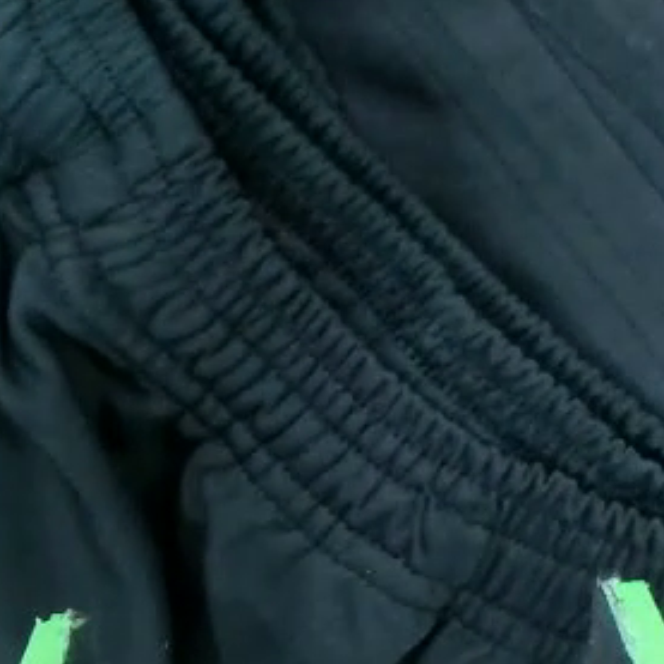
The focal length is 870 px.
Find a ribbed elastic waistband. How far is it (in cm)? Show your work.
Pixel: (238, 250)
Opposite edges: (195, 420), (428, 213)
Apparent size = √((428 - 195)² + (420 - 213)²) = 312 px
Physical size ≈ 5.3 cm
Distance from the camera = focal length × physical size / apparent size = 870 × 5.3 / 312 = 14.8 cm
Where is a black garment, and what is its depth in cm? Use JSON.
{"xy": [334, 262], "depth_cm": 14.3}
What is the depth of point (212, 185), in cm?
13.2
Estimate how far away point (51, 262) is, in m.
0.133
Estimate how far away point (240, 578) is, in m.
0.153
